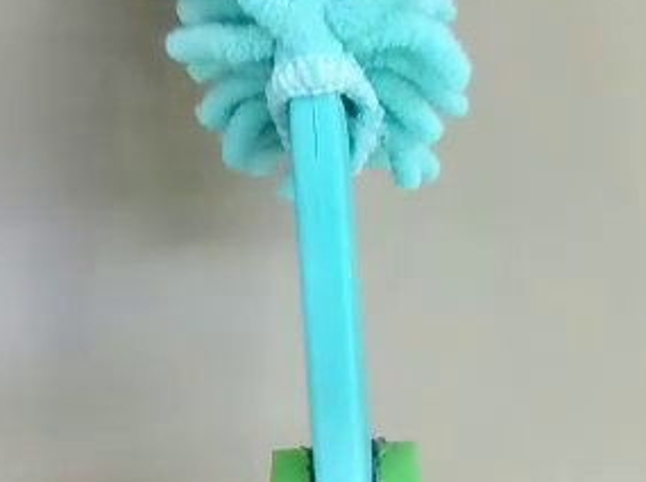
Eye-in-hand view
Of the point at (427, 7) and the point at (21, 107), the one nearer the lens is the point at (427, 7).
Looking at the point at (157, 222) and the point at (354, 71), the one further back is the point at (157, 222).
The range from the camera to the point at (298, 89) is 137 mm.
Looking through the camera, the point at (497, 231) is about 346 mm away.
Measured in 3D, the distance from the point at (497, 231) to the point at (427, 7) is 214 mm.
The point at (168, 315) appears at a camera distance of 278 mm.
